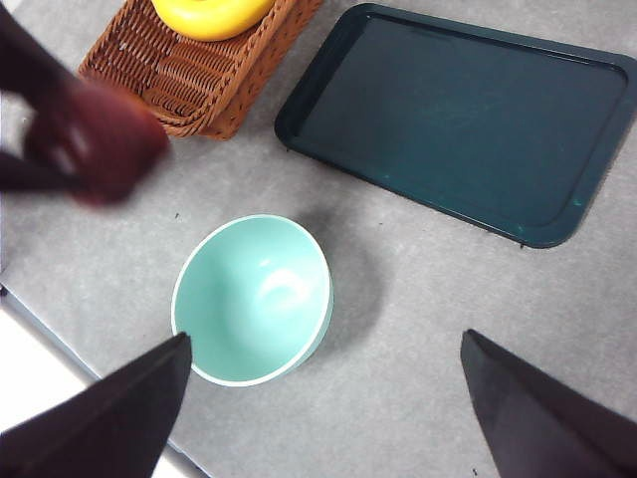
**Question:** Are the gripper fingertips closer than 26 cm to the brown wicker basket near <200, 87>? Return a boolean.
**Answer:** false

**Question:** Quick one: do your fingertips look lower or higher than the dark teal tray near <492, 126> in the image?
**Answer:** lower

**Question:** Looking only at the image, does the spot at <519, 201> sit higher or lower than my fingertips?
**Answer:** higher

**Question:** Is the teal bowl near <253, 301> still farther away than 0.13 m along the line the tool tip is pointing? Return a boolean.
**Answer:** true

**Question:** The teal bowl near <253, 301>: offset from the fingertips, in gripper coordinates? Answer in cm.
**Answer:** 6.0 cm left, then 10.8 cm down, then 21.7 cm forward

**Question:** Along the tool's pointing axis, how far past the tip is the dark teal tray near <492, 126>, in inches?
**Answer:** 10.0 in

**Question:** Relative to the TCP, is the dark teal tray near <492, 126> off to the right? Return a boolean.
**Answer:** true

